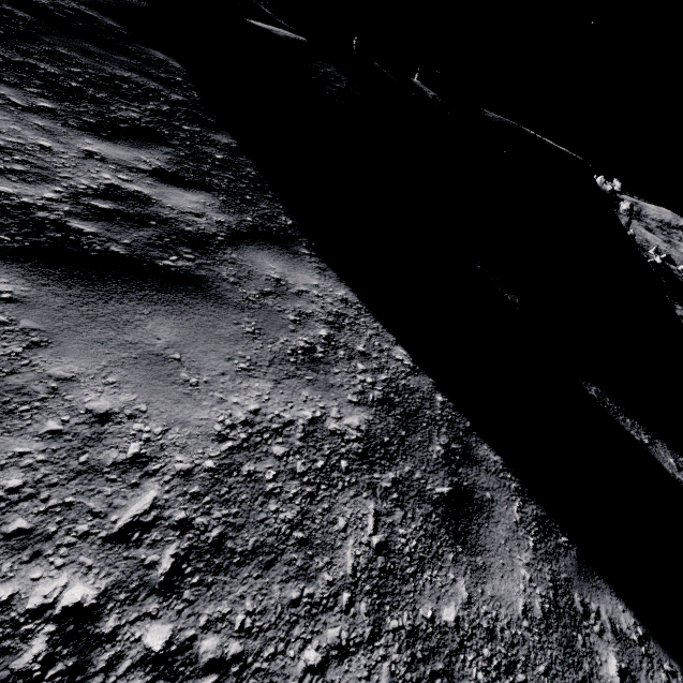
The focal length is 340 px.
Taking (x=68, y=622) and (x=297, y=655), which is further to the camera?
(x=297, y=655)

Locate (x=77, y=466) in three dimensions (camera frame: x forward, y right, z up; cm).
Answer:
(140, -108, -51)

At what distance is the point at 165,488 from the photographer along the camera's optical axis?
4.89 feet

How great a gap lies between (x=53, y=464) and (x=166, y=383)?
0.60 meters

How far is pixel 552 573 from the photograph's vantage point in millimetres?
2119

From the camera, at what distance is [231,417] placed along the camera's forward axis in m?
1.88

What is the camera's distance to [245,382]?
6.90 ft

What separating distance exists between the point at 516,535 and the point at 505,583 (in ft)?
1.21

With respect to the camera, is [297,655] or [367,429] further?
[367,429]

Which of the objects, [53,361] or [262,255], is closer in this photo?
[53,361]

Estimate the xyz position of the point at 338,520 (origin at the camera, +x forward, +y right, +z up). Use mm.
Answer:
(1738, -17, -909)

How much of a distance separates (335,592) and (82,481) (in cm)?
115

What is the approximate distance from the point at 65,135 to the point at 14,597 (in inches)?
158

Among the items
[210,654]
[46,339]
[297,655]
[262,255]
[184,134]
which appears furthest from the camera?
[184,134]

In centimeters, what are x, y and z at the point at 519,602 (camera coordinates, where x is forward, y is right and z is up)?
(187, 97, -142)

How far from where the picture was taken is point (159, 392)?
1798mm

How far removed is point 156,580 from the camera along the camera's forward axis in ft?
4.13

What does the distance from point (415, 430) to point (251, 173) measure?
13.0ft

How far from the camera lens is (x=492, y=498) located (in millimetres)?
2349

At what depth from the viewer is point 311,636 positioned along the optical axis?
1350 mm

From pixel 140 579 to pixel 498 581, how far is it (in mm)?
1790

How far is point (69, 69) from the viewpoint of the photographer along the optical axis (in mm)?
4434

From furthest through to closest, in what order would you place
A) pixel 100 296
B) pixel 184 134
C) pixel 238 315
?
1. pixel 184 134
2. pixel 238 315
3. pixel 100 296
